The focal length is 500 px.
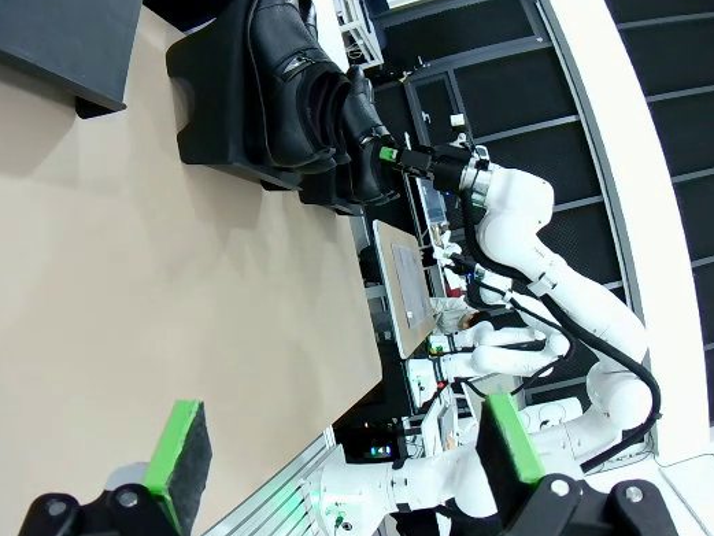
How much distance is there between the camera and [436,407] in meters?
2.403

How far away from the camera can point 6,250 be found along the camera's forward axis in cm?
28.9

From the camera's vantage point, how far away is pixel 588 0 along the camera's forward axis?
4.263 m

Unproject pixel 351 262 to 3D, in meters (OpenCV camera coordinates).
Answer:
(-0.013, -0.013, 1.143)

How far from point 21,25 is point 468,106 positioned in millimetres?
5201

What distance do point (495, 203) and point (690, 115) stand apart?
4.561 m

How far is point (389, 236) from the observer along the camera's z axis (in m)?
2.319

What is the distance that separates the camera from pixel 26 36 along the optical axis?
0.818 feet

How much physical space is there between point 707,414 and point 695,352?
2.221ft

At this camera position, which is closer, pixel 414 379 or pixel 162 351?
pixel 162 351

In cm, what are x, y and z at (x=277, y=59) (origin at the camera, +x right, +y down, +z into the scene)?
(-9.1, -24.0, 53.3)

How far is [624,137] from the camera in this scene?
422.3 cm

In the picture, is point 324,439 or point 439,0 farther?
point 439,0

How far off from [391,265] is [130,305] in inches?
70.18

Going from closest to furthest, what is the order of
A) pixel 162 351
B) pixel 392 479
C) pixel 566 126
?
pixel 162 351 < pixel 392 479 < pixel 566 126

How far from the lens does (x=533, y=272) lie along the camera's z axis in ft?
2.630

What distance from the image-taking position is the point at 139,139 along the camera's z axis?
0.471 meters

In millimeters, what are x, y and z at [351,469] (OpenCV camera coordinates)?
(-11, 436, 1018)

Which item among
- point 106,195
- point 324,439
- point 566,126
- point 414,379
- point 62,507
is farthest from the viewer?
point 566,126

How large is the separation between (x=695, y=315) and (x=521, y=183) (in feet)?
14.330

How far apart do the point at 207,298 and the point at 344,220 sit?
0.661 m

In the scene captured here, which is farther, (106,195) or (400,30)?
(400,30)

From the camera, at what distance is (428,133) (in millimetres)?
5181
